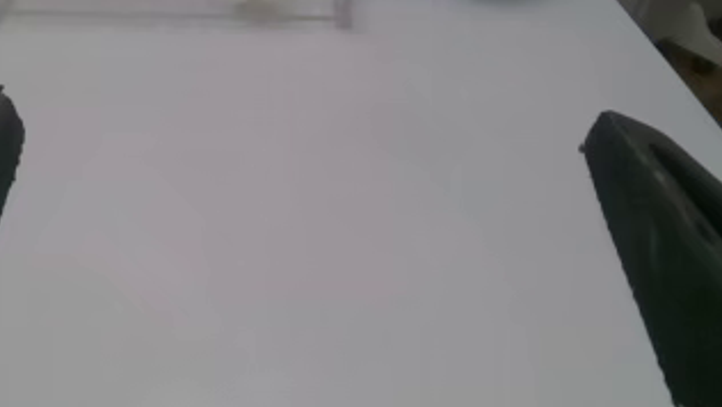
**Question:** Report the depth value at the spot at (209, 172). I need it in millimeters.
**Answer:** 367 millimetres

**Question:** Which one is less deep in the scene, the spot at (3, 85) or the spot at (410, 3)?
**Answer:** the spot at (3, 85)

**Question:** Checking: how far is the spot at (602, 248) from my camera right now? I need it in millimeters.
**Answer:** 364 millimetres

